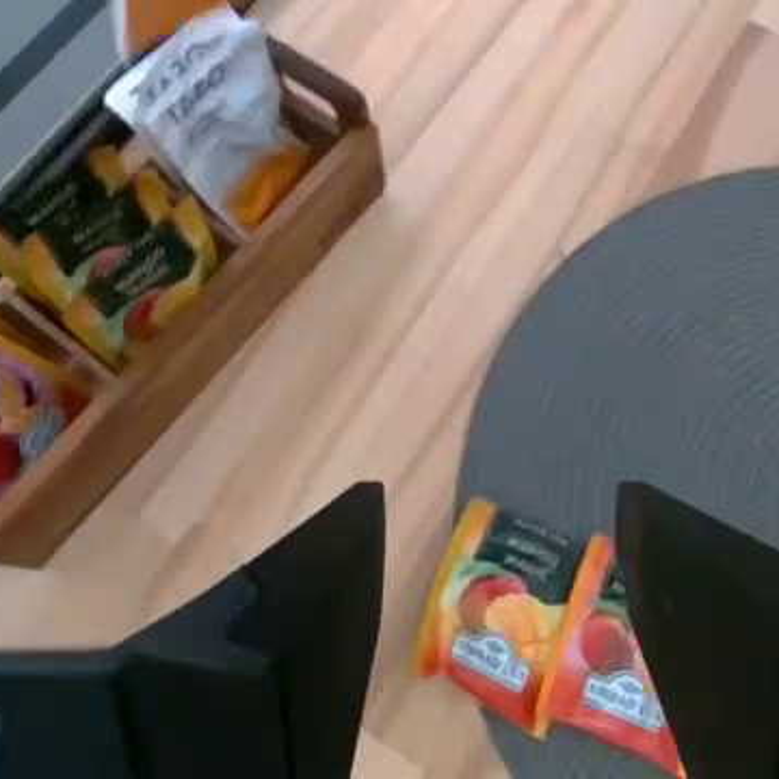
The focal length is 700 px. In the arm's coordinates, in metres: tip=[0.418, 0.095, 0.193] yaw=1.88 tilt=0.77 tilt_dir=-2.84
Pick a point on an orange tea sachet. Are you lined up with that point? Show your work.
Orange tea sachet: pixel (500, 593)
Spot straight below the gripper: (465, 632)
Gap right in the picture ≈ 0.014 m
Gap up in the picture ≈ 0.015 m
Picture right, in the arm's axes = (cos(yaw), sin(yaw)) = (cos(1.88), sin(1.88)) = (-0.304, 0.953)
Picture up, in the arm's axes = (-sin(yaw), cos(yaw)) = (-0.953, -0.304)
Move = gap right × picture right + gap up × picture up = 0.014 × (-0.304, 0.953) + 0.015 × (-0.953, -0.304) = (-0.019, 0.009) m
Goal = tip + move = (0.418, 0.095) + (-0.019, 0.009) = (0.399, 0.104) m
Distance to move = √((-0.019)² + 0.009²) = 0.021 m
Lined up (within 0.02 m)? 0.021 ≥ 0.02, so no
